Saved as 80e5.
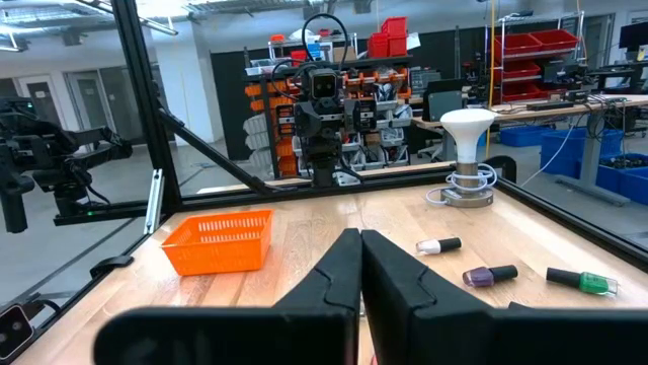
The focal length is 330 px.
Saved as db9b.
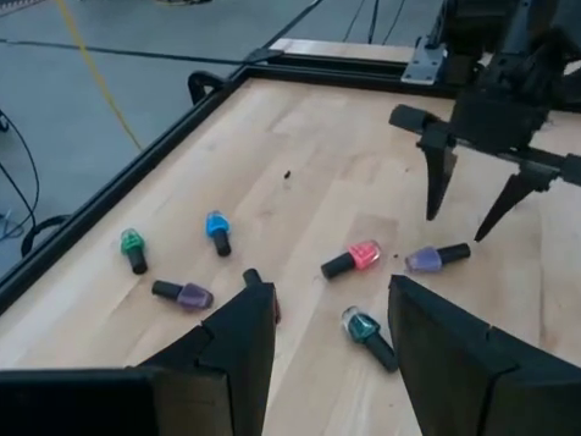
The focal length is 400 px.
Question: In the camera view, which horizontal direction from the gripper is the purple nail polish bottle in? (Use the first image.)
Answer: right

